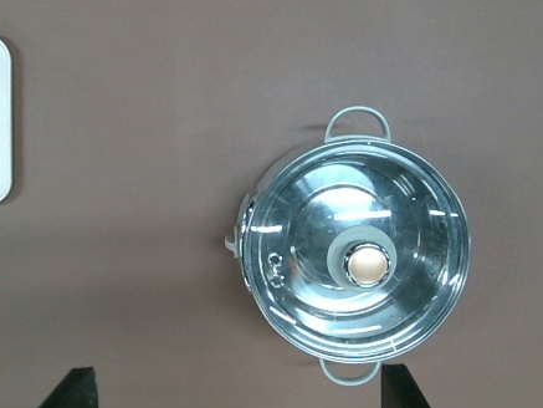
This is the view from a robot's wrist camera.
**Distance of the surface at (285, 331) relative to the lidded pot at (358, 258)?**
125mm

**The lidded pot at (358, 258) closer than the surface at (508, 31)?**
Yes

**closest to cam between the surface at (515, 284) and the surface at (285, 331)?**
The surface at (285, 331)

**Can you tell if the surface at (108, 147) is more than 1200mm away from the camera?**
No

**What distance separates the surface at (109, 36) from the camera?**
614mm

